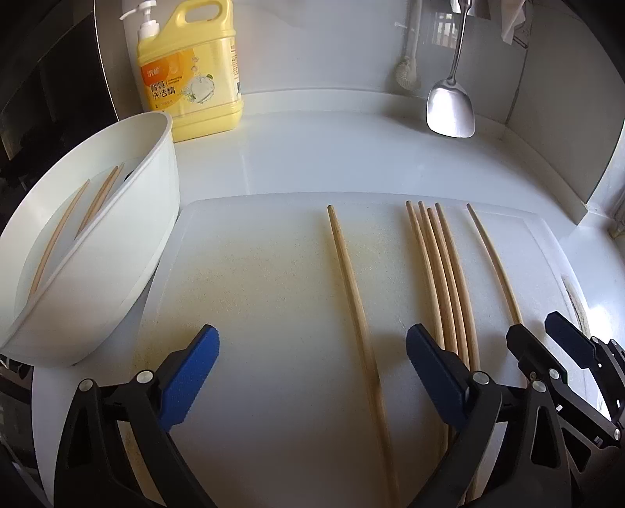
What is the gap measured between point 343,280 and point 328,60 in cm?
35.6

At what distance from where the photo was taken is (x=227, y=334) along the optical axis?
0.12 m

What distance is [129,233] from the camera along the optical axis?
0.10 m

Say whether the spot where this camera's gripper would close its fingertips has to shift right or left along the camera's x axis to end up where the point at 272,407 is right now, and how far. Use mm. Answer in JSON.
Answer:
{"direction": "left", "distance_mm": 19}

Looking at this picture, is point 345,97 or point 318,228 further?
point 345,97

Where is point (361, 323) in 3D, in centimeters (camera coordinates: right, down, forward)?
(2.6, 3.2, 12.1)

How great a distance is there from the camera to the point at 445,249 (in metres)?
0.15

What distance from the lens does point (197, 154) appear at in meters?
0.25

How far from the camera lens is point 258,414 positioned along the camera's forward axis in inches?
3.69

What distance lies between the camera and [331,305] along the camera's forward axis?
128 mm

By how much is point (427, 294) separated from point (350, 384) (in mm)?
70

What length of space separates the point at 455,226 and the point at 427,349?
0.12 meters

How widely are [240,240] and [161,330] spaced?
3.09 inches

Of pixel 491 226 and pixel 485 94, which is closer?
pixel 491 226

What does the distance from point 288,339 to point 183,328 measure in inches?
2.41

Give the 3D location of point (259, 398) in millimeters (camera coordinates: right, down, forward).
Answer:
(-25, 65, 99)

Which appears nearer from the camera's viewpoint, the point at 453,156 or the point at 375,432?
the point at 375,432

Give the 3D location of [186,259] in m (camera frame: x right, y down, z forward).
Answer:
(-0.085, -0.001, 0.146)

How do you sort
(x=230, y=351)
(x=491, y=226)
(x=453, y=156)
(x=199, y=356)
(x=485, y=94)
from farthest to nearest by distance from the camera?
(x=485, y=94)
(x=453, y=156)
(x=491, y=226)
(x=230, y=351)
(x=199, y=356)

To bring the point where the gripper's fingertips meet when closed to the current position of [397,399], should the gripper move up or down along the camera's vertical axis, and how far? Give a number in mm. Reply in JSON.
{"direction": "down", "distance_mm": 32}

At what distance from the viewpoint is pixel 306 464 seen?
7.9 centimetres

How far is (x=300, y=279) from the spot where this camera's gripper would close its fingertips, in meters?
0.03

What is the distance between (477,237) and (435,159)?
141 mm

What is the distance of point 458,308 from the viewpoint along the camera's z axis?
0.400 feet

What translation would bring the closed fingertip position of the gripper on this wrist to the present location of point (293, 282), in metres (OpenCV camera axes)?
(-0.011, -0.023, 0.006)

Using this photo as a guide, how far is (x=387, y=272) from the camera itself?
0.14m

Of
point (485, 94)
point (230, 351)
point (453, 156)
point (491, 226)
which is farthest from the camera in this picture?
point (485, 94)
